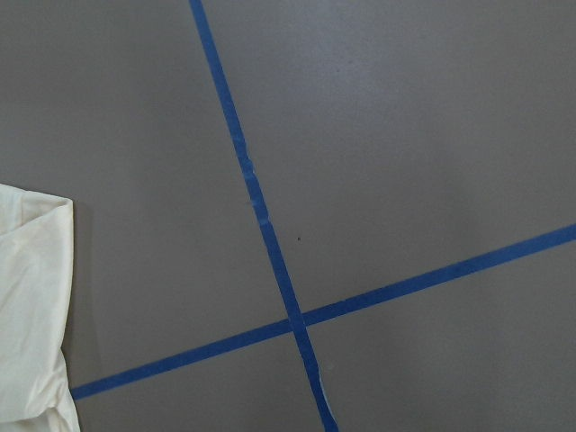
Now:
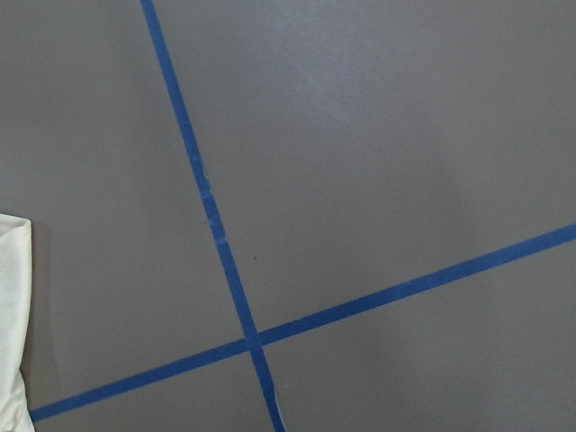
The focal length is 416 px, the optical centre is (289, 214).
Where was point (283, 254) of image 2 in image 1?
[327, 234]
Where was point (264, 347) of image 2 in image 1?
[307, 328]
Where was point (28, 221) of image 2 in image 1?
[70, 201]
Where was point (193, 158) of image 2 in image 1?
[236, 139]
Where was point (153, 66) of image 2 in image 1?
[196, 46]
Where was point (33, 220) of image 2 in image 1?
[75, 199]
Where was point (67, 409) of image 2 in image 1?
[109, 387]
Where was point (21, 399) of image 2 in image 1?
[62, 376]
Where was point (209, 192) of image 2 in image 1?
[252, 172]
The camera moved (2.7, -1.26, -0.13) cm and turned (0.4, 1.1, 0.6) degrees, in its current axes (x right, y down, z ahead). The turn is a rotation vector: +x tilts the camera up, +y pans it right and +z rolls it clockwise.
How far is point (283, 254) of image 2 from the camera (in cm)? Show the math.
Same point in image 1: (327, 234)
Lens distortion: small
Corrected for the turn = (327, 234) rotated by (-0.4, -1.1, -0.6) degrees = (319, 237)
Parallax in x = 319 - 283 = 36 px
Pixels from centre = 319 - 289 = 30 px
Depth = (focal length × move right - pixels from centre × move ahead) / parallax = (416 × 2.7 - 30 × (-0.13)) / 36 = (1123.2 - (-3.9)) / 36 = 1127.1 / 36 = 31.3 cm
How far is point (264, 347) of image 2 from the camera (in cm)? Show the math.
Same point in image 1: (307, 328)
Lens distortion: small
Corrected for the turn = (307, 328) rotated by (-0.4, -1.1, -0.6) degrees = (300, 331)
Parallax in x = 300 - 264 = 36 px
Pixels from centre = 300 - 289 = 11 px
Depth = (focal length × move right - pixels from centre × move ahead) / parallax = (416 × 2.7 - 11 × (-0.13)) / 36 = (1123.2 - (-1.43)) / 36 = 1124.63 / 36 = 31.2 cm
